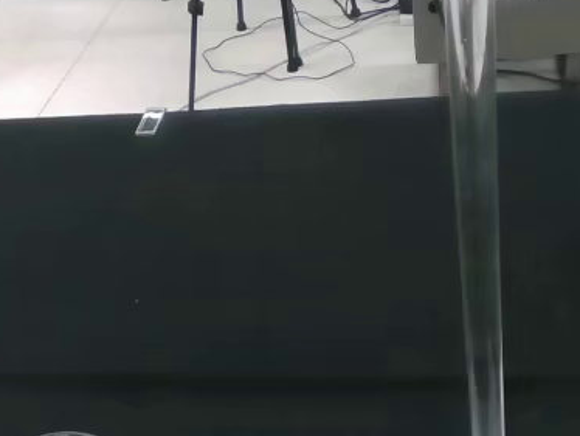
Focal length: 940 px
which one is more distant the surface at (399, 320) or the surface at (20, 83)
The surface at (20, 83)

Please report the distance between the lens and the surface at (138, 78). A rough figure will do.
2.7 meters

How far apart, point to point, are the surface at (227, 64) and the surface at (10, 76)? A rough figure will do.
0.7 meters

